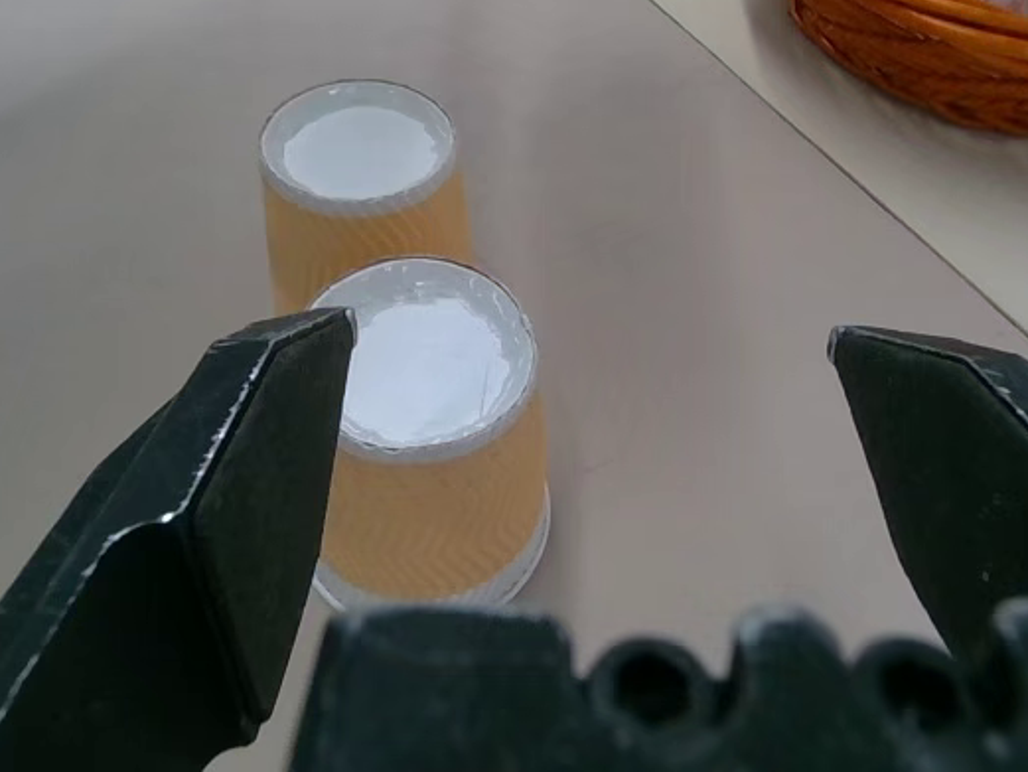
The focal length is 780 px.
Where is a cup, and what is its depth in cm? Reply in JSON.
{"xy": [360, 170], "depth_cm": 20.9}
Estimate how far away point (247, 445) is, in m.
0.066
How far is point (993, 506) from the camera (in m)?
0.071
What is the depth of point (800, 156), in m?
0.357
